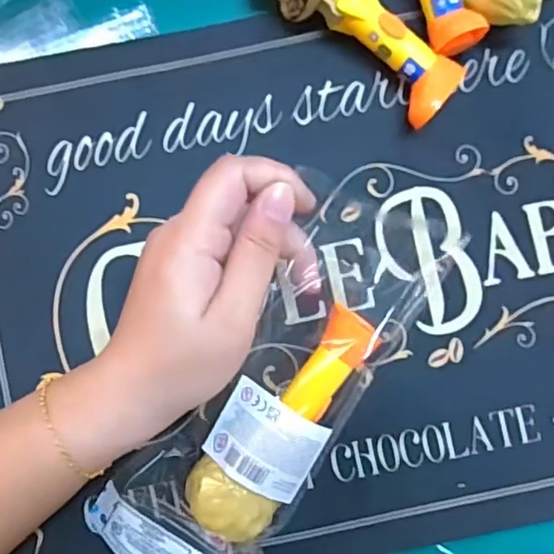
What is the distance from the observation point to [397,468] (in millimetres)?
314

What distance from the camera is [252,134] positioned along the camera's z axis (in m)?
0.32

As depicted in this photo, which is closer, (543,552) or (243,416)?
(243,416)

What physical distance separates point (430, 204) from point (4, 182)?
0.23 m

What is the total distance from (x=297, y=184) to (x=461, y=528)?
20.1cm

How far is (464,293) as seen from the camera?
0.32m

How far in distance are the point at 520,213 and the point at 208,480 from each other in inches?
8.44

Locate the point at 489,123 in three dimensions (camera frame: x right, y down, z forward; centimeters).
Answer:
(11.4, -8.3, 33.1)

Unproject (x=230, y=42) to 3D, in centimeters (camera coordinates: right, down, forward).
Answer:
(-2.7, -13.0, 32.8)

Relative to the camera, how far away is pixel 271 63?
0.33 metres

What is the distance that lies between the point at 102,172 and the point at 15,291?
79 millimetres

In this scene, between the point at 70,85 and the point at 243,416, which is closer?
the point at 243,416

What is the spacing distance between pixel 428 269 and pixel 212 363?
13.7 centimetres

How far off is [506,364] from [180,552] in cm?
19.5

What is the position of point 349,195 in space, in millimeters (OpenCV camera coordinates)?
(38, -44, 324)

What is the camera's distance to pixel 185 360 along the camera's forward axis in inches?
9.53

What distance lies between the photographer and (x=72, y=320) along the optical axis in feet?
1.01

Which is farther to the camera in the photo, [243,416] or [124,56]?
[124,56]

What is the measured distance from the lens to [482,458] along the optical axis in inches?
12.48

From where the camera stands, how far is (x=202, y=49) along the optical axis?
12.87 inches

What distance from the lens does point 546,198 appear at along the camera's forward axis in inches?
12.99
